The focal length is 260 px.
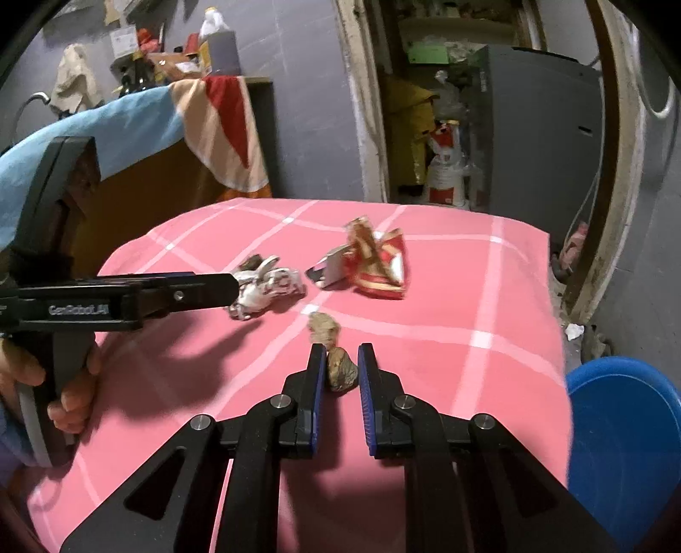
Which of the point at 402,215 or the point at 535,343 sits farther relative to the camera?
the point at 402,215

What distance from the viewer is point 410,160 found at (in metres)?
1.366

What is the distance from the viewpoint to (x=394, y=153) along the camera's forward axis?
4.521 ft

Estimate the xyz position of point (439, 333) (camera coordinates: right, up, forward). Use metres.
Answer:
(0.050, -0.024, 0.122)

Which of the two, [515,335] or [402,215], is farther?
[402,215]

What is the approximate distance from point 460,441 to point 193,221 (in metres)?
0.354

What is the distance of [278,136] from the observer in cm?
61.5

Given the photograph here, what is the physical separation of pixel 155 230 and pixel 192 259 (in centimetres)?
12.0

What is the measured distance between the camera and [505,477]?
4.1 centimetres

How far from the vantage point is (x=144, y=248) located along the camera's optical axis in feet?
0.855

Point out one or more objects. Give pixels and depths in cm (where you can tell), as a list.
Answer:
- folded silver packet (330, 267): 16.8 cm
- blue bin (626, 425)
- bench (489, 306): 12.3 cm

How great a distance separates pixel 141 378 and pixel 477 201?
1.306 metres

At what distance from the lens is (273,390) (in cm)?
12.0

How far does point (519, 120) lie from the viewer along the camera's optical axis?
594 mm

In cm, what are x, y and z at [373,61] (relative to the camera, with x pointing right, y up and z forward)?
(8.5, 52.9, 45.0)

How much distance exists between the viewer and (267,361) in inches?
5.38

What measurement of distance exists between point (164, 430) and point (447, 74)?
1.665m

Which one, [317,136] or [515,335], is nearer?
[515,335]
